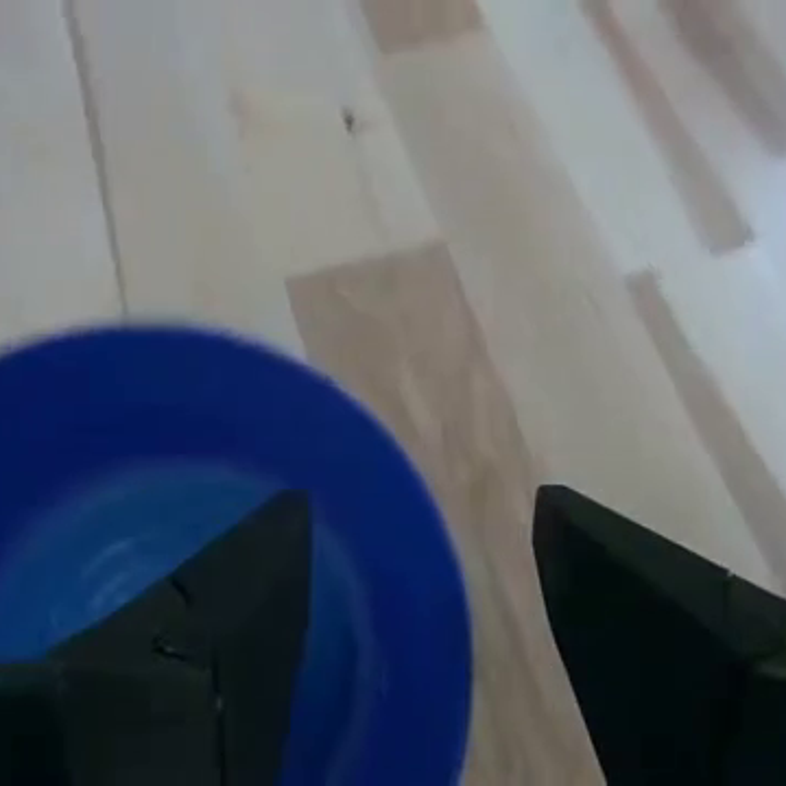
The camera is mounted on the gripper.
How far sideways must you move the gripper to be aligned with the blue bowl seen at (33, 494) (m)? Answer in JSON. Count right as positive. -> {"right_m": -0.082}
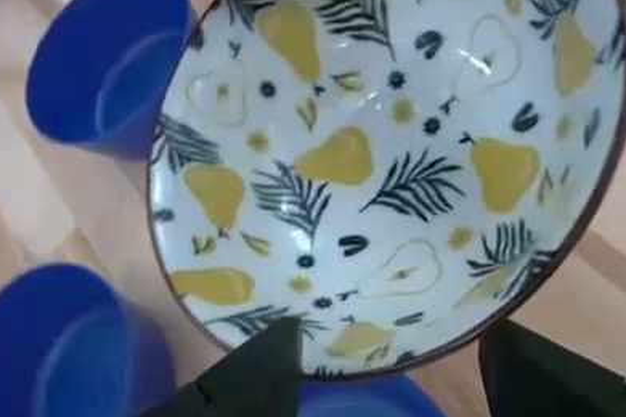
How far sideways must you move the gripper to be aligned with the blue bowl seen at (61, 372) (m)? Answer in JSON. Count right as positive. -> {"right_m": -0.174}
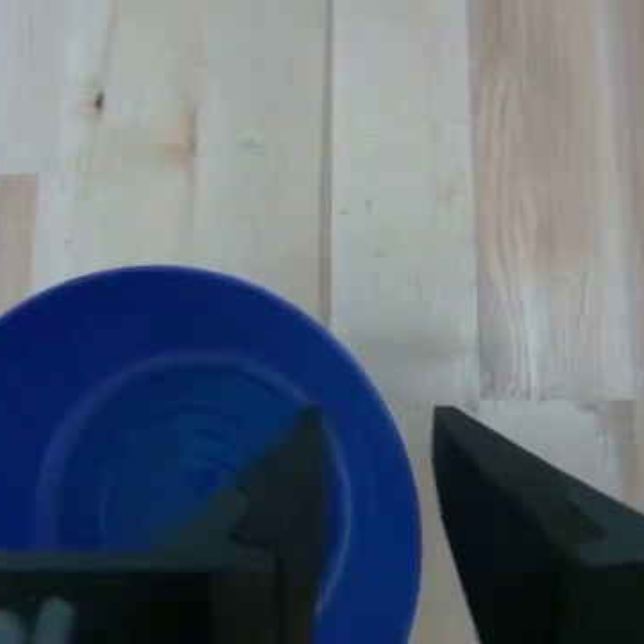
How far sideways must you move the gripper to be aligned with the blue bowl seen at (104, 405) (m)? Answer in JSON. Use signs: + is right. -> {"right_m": -0.066}
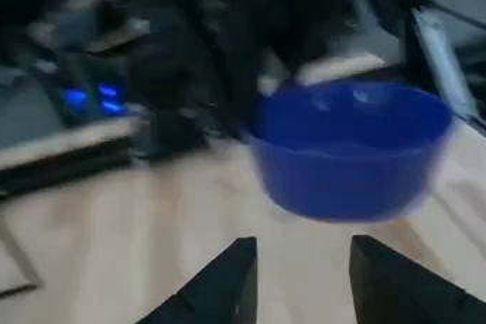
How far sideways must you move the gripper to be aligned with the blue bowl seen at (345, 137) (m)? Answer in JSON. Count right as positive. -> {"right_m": 0.038}
